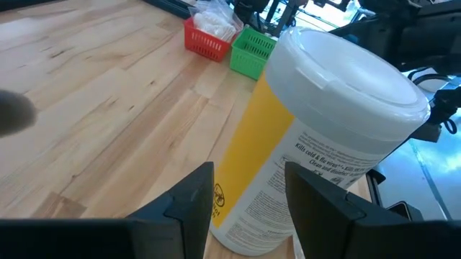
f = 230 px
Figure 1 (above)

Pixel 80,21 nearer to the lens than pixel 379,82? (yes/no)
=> no
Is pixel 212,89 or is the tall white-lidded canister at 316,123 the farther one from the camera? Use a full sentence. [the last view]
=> Between pixel 212,89 and the tall white-lidded canister at 316,123, the greater distance from the camera belongs to pixel 212,89.
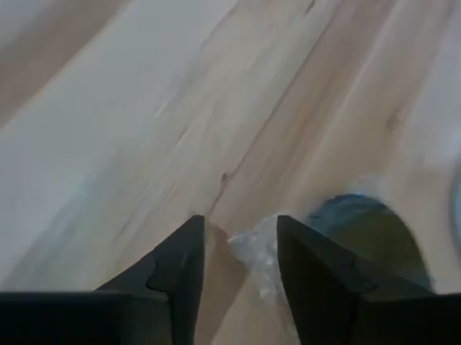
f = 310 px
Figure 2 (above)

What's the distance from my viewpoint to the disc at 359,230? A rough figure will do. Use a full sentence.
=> From where the picture was taken, the disc at 359,230 is about 168mm away.
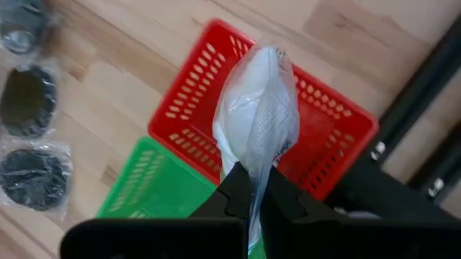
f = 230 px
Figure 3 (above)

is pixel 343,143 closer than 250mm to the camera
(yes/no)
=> yes
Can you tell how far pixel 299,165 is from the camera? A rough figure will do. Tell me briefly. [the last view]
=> The range from the camera to pixel 299,165 is 231mm.
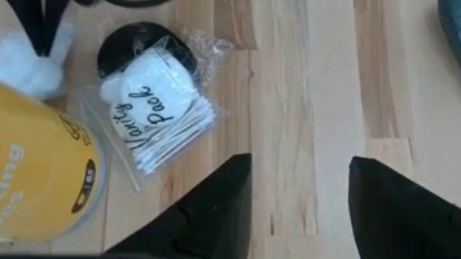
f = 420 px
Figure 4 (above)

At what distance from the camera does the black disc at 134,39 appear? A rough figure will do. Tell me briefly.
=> The depth of the black disc at 134,39 is 379mm.
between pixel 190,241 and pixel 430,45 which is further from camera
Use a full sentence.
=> When pixel 190,241 and pixel 430,45 are compared by camera distance, the farther is pixel 430,45.
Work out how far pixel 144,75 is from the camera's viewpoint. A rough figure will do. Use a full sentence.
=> Judging by eye, pixel 144,75 is 349mm from the camera.
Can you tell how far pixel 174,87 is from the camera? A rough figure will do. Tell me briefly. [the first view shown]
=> The camera sees pixel 174,87 at a depth of 424mm.
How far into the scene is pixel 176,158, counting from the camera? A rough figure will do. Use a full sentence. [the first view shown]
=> From where the picture was taken, pixel 176,158 is about 318mm away.
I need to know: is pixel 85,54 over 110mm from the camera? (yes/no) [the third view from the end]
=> yes
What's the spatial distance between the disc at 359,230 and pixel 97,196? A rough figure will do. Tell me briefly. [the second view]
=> Straight-line distance, the disc at 359,230 to pixel 97,196: 134mm.
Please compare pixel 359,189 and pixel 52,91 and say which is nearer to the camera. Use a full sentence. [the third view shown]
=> Of pixel 359,189 and pixel 52,91, nearest the camera position is pixel 359,189.
